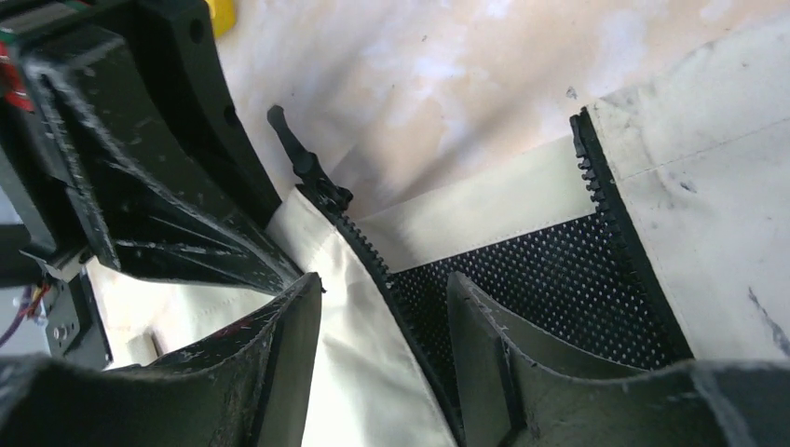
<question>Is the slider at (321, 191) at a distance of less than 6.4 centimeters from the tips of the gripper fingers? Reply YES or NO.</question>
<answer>YES</answer>
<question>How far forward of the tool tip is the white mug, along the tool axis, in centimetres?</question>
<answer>not in this picture</answer>
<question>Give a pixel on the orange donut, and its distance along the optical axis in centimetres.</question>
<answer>no orange donut in this image</answer>
